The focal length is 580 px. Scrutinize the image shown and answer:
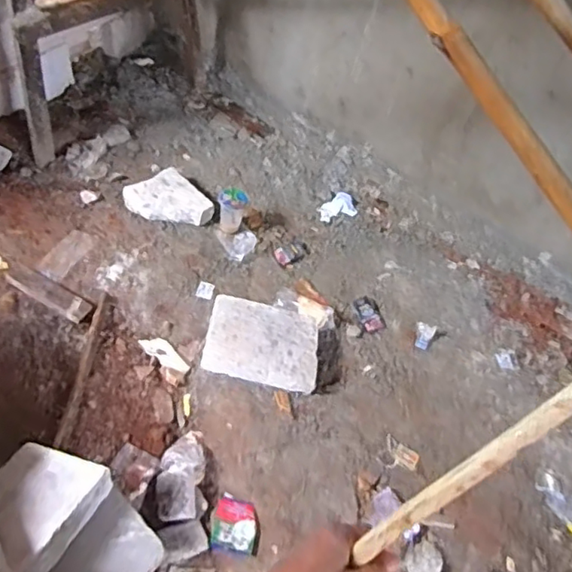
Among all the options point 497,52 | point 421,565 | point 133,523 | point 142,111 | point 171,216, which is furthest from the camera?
point 142,111

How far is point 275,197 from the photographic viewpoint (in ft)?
6.261

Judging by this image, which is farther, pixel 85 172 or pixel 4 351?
pixel 85 172

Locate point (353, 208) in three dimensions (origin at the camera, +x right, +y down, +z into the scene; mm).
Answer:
(219, -259, 1921)

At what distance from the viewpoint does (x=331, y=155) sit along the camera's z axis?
6.578 feet

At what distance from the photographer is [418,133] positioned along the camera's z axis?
1.865m

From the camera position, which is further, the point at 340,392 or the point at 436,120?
the point at 436,120

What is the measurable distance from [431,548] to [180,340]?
30.21 inches

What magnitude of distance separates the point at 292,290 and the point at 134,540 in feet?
2.512

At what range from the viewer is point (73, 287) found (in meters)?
1.561

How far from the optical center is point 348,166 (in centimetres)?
199.2

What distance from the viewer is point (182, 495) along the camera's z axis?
1.361 metres

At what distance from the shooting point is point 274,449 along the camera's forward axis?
1.500 metres

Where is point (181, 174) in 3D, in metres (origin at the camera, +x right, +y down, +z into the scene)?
(-0.349, -0.376, 1.890)

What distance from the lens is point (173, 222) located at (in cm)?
179.9

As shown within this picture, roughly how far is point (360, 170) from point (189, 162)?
58.8cm

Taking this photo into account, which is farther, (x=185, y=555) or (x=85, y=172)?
(x=85, y=172)

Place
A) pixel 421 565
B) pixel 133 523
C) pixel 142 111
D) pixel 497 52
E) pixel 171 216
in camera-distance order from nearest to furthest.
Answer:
pixel 133 523
pixel 421 565
pixel 497 52
pixel 171 216
pixel 142 111

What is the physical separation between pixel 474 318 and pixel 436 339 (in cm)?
14.7

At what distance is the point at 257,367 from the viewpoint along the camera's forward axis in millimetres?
1529

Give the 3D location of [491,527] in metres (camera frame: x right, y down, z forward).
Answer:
(0.467, 0.545, 1.464)

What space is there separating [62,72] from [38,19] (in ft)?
1.611

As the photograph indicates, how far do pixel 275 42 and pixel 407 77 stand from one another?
1.588 feet
